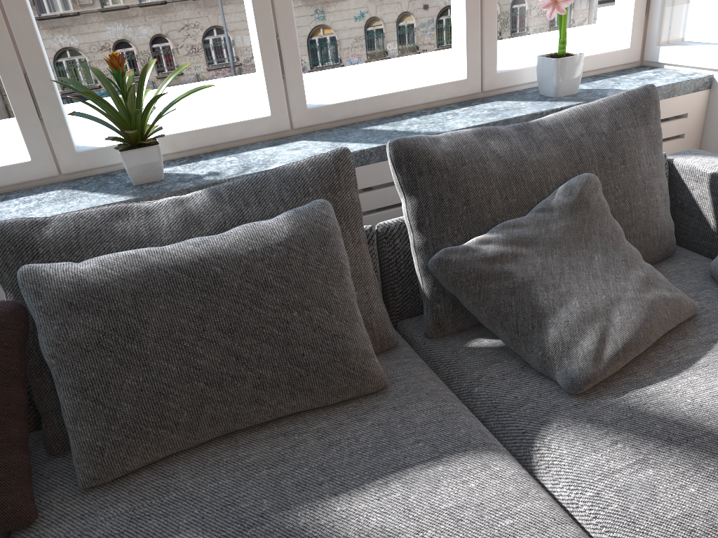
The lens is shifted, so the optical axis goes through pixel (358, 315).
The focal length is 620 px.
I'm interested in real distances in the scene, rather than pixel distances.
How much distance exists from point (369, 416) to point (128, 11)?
5581 centimetres

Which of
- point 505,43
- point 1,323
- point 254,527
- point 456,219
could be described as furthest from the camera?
point 505,43

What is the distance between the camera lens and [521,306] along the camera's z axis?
139 centimetres

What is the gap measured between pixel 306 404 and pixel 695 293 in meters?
1.04

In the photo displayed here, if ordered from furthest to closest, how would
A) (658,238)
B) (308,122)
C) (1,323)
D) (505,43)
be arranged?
(505,43) > (308,122) > (658,238) > (1,323)

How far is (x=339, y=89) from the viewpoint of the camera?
149 feet

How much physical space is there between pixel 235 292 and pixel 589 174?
3.04ft

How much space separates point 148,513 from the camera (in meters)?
1.12

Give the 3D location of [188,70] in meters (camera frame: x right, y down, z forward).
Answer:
(-13.85, -19.99, 50.51)

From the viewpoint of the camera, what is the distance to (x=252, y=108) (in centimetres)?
4571

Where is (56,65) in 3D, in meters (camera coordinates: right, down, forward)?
(-23.91, -19.78, 49.00)

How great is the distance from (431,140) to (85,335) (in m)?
0.91

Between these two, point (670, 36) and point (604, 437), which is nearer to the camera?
point (604, 437)

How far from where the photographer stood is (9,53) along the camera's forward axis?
159 centimetres

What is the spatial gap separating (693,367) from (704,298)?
33cm

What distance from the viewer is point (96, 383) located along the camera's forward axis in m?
1.17

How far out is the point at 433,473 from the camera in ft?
3.75

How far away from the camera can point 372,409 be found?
132cm

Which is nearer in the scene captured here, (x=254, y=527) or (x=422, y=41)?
(x=254, y=527)

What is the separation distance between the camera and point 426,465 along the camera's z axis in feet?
3.81

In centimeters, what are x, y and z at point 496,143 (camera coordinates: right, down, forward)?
(35, -43, 157)

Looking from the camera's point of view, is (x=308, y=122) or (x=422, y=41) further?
(x=422, y=41)

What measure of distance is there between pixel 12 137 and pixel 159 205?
5289 cm
